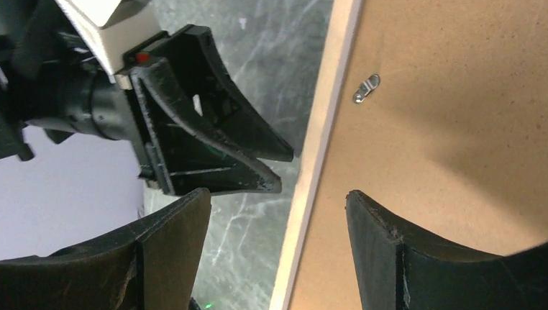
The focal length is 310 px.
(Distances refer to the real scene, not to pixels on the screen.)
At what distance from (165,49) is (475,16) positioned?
6.96 inches

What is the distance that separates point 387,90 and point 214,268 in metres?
0.351

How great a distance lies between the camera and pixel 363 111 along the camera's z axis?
0.648 feet

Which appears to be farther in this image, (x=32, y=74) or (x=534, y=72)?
(x=32, y=74)

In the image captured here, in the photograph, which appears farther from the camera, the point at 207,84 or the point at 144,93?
the point at 207,84

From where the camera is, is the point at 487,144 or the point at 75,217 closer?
the point at 487,144

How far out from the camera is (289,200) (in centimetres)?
28.2

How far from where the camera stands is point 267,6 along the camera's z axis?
270mm

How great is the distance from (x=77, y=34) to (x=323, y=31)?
0.169m

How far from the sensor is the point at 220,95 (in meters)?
0.238

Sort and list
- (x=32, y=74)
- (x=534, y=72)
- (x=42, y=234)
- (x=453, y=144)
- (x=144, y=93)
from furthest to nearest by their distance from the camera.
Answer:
(x=42, y=234), (x=32, y=74), (x=144, y=93), (x=453, y=144), (x=534, y=72)

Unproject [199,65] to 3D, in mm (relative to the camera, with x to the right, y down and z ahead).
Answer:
(-53, -65, 228)

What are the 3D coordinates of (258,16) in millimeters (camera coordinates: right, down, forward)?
(-14, -124, 281)

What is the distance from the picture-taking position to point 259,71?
0.291 meters

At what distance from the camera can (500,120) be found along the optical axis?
0.451 ft

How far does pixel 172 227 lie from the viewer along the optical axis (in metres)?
0.104

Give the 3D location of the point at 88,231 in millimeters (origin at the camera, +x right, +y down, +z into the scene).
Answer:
(-387, 160, 669)

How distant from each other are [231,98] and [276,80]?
0.180ft

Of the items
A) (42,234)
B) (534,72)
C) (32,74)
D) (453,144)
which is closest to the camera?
(534,72)

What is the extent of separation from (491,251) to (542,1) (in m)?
0.114

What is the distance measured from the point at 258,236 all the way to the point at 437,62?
0.798ft

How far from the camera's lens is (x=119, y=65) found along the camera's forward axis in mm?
191

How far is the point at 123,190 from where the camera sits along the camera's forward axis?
674mm
